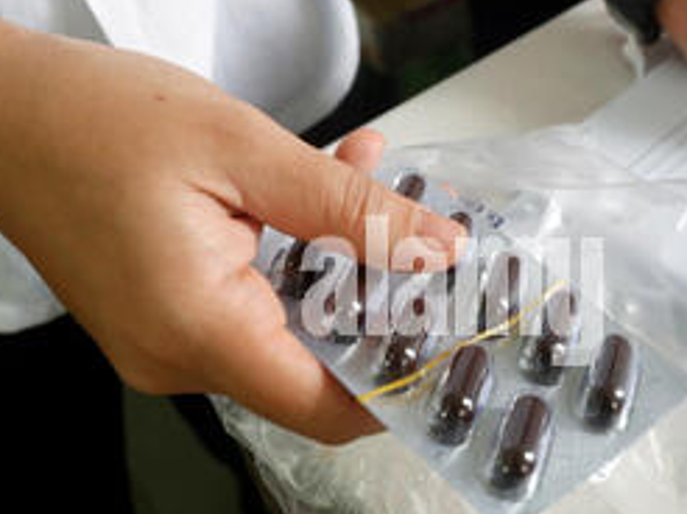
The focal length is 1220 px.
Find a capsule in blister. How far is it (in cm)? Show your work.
Pixel: (462, 395)
Endpoints: (442, 442), (478, 347)
Size in pixels = √((478 - 442)² + (442 - 347)²) = 102 px
Real size ≈ 2.6 cm
Depth = focal length · real size / size in pixels = 1220 · 2.6 / 102 = 31.1 cm
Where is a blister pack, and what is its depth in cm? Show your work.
Pixel: (481, 350)
Endpoints: (269, 233), (638, 434)
Size in pixels = √((638 - 269)² + (434 - 233)²) = 420 px
Real size ≈ 11.2 cm
Depth = focal length · real size / size in pixels = 1220 · 11.2 / 420 = 32.5 cm
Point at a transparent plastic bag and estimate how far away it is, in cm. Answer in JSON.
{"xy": [640, 487], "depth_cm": 33.2}
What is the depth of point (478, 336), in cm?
32.7
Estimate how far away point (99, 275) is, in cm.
32.1
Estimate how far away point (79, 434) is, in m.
0.500
